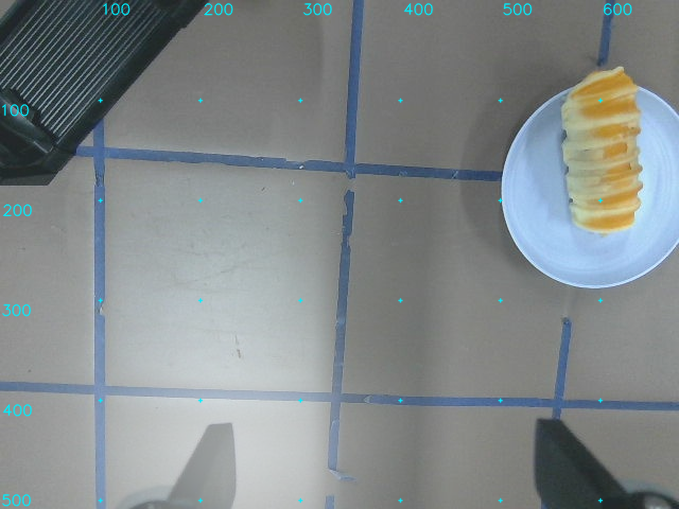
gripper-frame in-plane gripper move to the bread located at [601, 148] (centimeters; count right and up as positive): (+22, +12)
